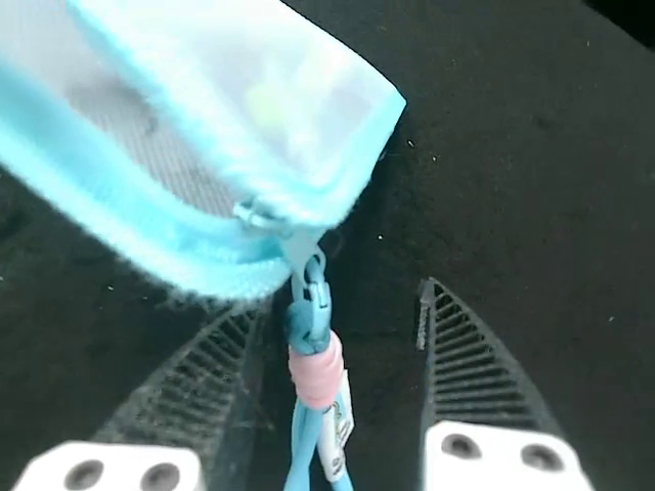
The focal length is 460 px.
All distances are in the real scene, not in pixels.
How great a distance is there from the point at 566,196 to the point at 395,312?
125mm

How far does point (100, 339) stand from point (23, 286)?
37 mm

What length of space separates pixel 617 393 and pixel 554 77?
0.628ft

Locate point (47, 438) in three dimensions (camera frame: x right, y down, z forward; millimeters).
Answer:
(-97, 70, 164)

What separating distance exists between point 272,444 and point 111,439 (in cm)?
9.8

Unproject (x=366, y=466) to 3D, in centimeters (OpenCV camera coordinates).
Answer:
(1.7, 8.8, 18.1)

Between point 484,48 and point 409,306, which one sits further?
point 484,48

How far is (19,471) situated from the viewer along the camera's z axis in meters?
0.16

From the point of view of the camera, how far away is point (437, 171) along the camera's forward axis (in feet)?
0.81

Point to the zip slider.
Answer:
[258, 215]

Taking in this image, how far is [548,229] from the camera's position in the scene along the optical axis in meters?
0.25

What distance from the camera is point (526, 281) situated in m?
0.23

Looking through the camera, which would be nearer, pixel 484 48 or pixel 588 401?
pixel 588 401

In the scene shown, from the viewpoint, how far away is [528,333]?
0.718ft

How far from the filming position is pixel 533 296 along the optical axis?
8.97 inches

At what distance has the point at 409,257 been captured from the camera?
22.3cm

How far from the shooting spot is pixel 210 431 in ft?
0.28
